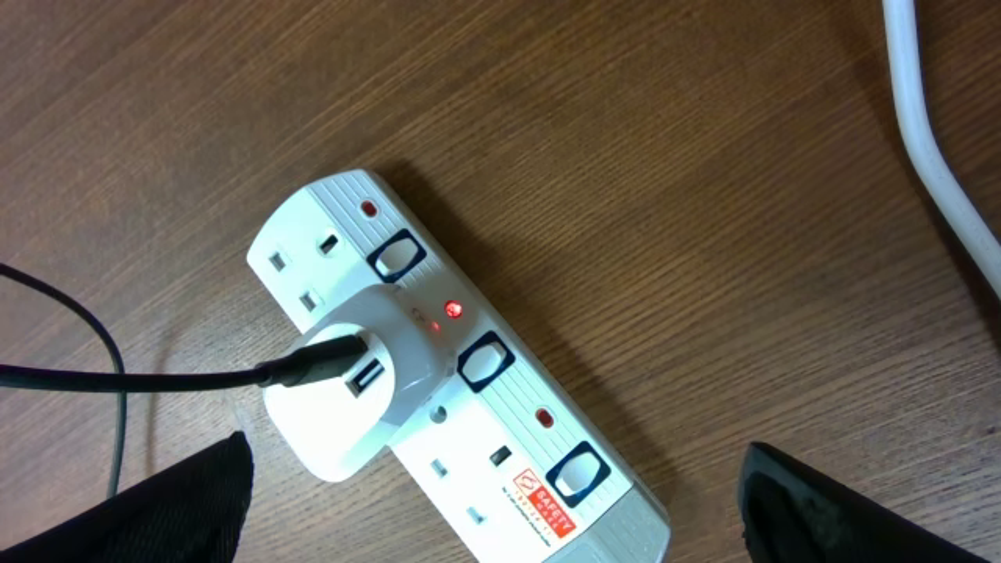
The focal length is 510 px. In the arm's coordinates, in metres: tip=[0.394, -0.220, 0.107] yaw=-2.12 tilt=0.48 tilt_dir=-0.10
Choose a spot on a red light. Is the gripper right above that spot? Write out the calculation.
Red light: at (454, 307)
Spot straight below the gripper: (559, 365)
Offset right in the picture ≈ -0.039 m
Offset up in the picture ≈ 0.024 m
Picture right, in the arm's axes = (cos(yaw), sin(yaw)) = (cos(-2.12), sin(-2.12)) = (-0.522, -0.853)
Picture up, in the arm's axes = (-sin(yaw), cos(yaw)) = (0.853, -0.522)
Move = offset right × picture right + offset up × picture up = -0.039 × (-0.522, -0.853) + 0.024 × (0.853, -0.522) = (0.041, 0.021) m
Target = tip + move = (0.394, -0.220) + (0.041, 0.021) = (0.435, -0.199) m
Distance to move = √(0.041² + 0.021²) = 0.046 m
Lined up (within 0.02 m)? 0.046 ≥ 0.02, so no
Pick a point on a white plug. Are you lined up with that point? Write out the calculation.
White plug: at (338, 416)
Spot straight below the gripper: (559, 365)
Offset right in the picture ≈ -0.068 m
Offset up in the picture ≈ -0.011 m
Picture right, in the arm's axes = (cos(yaw), sin(yaw)) = (cos(-2.12), sin(-2.12)) = (-0.522, -0.853)
Picture up, in the arm's axes = (-sin(yaw), cos(yaw)) = (0.853, -0.522)
Move = offset right × picture right + offset up × picture up = -0.068 × (-0.522, -0.853) + (-0.011) × (0.853, -0.522) = (0.026, 0.064) m
Target = tip + move = (0.394, -0.220) + (0.026, 0.064) = (0.420, -0.156) m
Distance to move = √(0.026² + 0.064²) = 0.069 m
Lined up (within 0.02 m)? 0.069 ≥ 0.02, so no
